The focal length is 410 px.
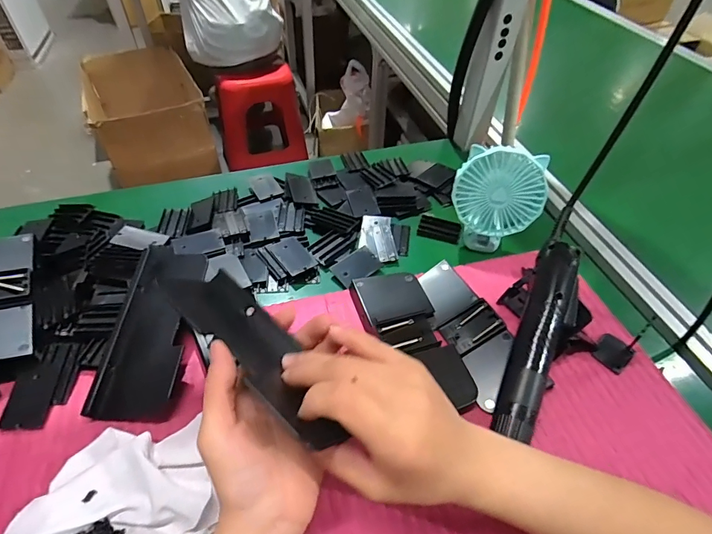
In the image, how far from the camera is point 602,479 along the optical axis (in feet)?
0.922

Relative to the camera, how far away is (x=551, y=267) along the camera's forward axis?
390 mm

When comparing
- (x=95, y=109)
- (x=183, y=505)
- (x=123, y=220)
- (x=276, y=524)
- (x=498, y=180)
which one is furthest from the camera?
(x=95, y=109)

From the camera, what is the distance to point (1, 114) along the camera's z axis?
6.788ft

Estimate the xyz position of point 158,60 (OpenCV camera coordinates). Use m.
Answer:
(-0.821, -0.859, 1.706)

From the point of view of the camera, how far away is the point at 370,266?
48.7 centimetres

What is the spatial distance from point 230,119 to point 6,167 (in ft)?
3.419

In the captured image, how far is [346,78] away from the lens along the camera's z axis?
1767mm

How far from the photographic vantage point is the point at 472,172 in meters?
0.456

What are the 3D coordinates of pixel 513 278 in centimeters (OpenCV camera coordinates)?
(18.3, 1.4, 47.5)

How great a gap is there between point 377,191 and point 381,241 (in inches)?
3.98

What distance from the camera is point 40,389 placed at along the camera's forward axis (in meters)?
0.368

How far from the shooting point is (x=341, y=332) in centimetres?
27.5

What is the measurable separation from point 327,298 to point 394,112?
1.838m

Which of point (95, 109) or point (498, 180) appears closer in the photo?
point (498, 180)

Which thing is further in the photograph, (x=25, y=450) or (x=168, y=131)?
(x=168, y=131)

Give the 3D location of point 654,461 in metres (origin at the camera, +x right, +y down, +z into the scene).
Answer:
(0.257, 0.167, 0.353)

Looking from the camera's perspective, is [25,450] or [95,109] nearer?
[25,450]

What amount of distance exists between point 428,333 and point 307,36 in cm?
179.5

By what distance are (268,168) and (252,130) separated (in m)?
1.566

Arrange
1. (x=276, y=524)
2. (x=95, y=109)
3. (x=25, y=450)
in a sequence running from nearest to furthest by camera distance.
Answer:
(x=276, y=524) → (x=25, y=450) → (x=95, y=109)

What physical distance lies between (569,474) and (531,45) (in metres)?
0.523

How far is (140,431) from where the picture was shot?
1.148 ft
